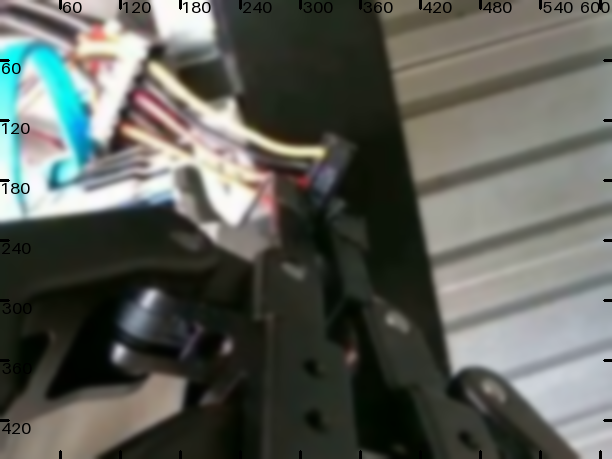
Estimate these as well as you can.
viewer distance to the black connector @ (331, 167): 16.1cm
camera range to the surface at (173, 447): 7.6cm
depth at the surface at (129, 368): 11.1cm
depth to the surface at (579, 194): 38.7cm
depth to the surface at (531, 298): 39.7cm
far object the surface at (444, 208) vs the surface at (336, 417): the surface at (444, 208)
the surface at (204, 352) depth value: 11.5cm
